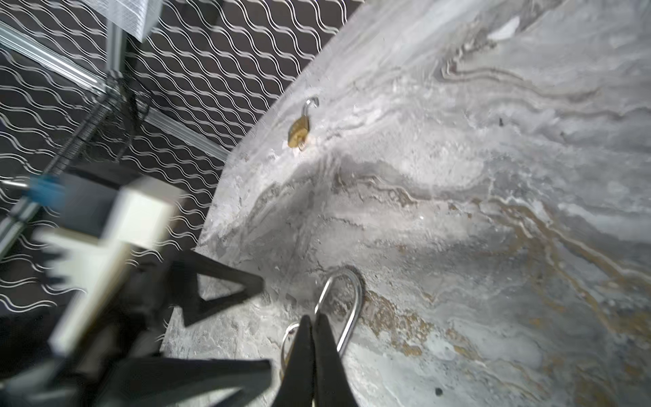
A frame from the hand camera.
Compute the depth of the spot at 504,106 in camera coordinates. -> ~16.6 cm
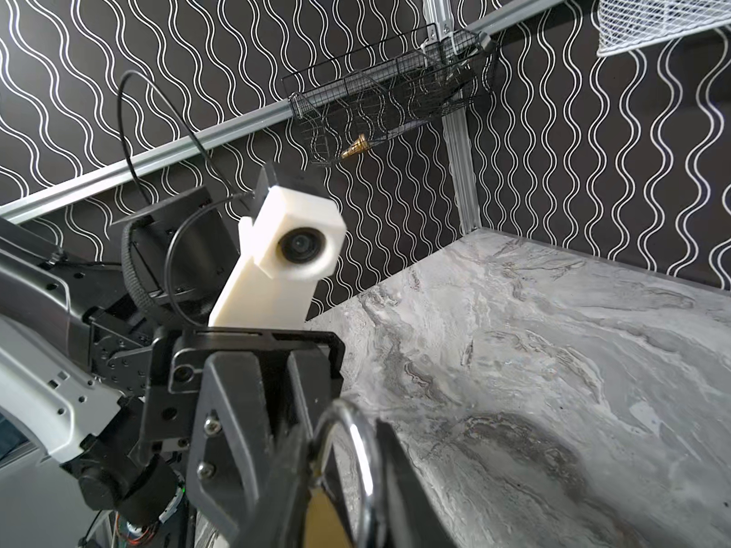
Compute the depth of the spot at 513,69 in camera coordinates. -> ~59.2 cm
